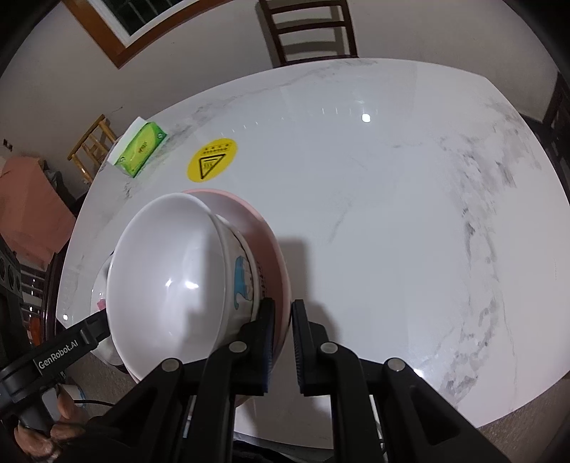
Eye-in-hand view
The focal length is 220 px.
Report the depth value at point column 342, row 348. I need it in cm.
Its depth is about 7.4 centimeters.
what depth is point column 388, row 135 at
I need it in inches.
Depth: 9.9 inches.
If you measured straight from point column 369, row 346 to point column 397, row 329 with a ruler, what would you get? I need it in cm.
About 3.1 centimeters, straight-line.
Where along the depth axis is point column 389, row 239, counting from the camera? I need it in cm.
Roughly 20.5 centimeters from the viewpoint.
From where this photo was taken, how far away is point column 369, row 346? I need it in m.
It's about 0.176 meters away.
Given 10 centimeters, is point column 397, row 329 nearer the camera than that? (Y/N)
N
